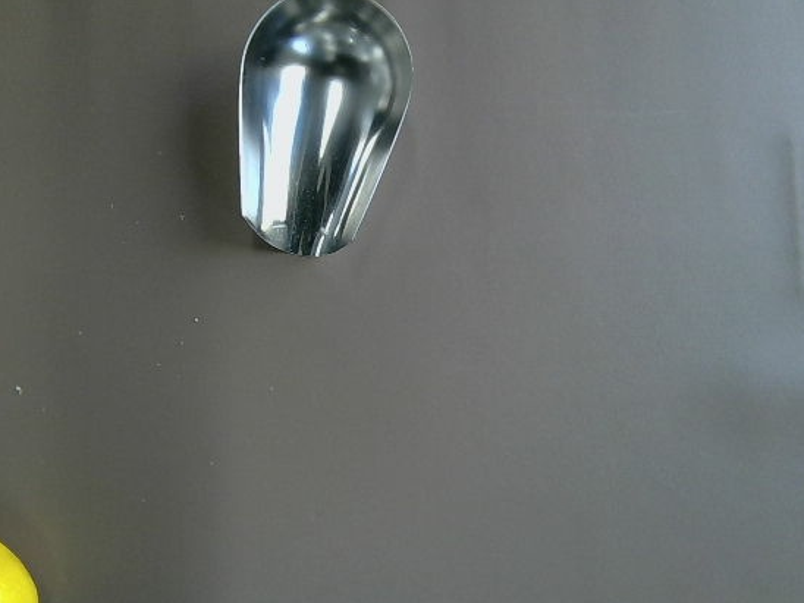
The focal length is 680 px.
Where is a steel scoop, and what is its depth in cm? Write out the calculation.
Location: (324, 84)
Edge pixels: (239, 114), (404, 114)
Span in the image = 404 - 239 = 165 px
Real span ≈ 9.4 cm
Depth = focal length · real span / span in the image = 680 · 9.4 / 165 = 38.7 cm
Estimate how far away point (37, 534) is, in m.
0.40
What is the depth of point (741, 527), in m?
0.41
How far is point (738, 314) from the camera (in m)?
0.42
